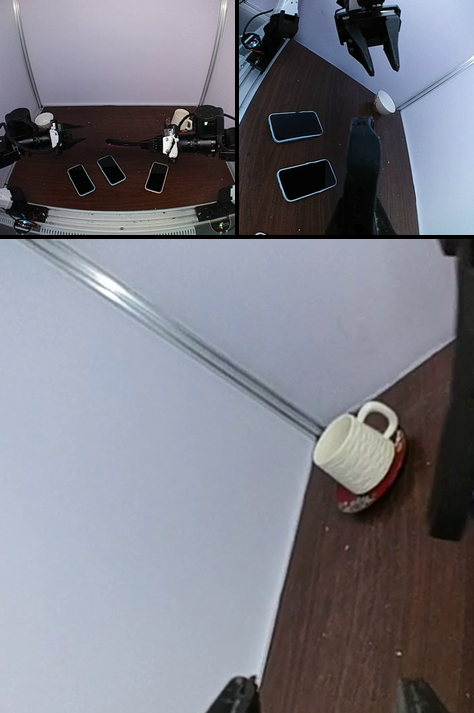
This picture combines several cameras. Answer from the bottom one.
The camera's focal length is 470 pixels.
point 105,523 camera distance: 28.4 inches
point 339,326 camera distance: 32.7 inches
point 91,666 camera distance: 24.1 inches
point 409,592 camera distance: 19.7 inches
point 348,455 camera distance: 25.5 inches
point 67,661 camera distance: 23.6 inches
